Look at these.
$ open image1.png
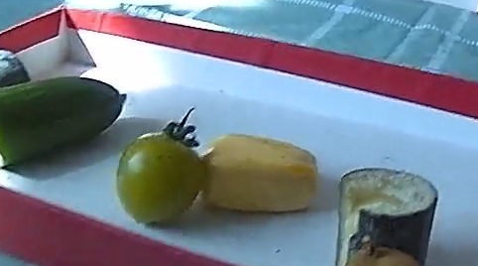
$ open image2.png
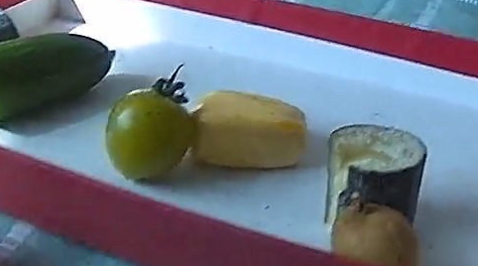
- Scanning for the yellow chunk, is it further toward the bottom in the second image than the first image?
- No.
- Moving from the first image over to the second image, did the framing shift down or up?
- Down.
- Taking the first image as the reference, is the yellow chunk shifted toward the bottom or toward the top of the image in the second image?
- Toward the top.
